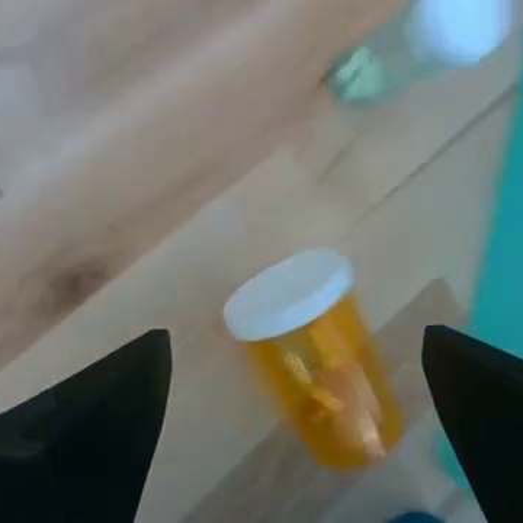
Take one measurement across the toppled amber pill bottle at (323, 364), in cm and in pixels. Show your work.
Physical span ≈ 7.8 cm
Endpoints: (273, 265), (372, 462)
Span in pixels = √((372 - 273)² + (462 - 265)²) = 220 px
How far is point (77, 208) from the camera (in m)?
0.162
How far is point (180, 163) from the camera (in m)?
0.171
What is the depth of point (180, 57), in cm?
16.7
